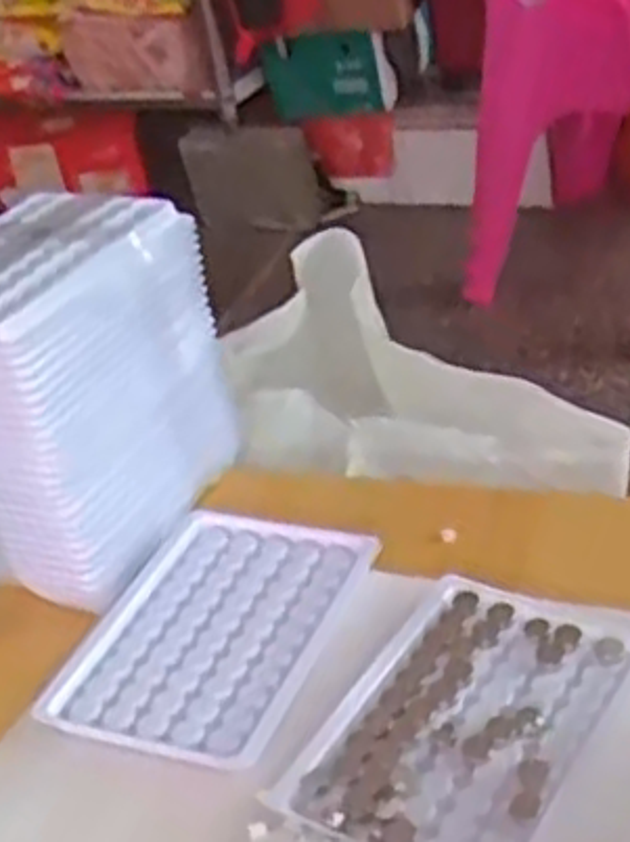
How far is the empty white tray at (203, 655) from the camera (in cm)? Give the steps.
Edge pixels: (32, 716), (377, 542)
Actual size ~ 15.8 cm
Apparent size = sqrt((377 - 32)**2 + (716 - 542)**2) = 386 px
Focal length ~ 1230 px
Depth = focal length * actual size / apparent size = 1230 * 15.8 / 386 = 50.3 cm
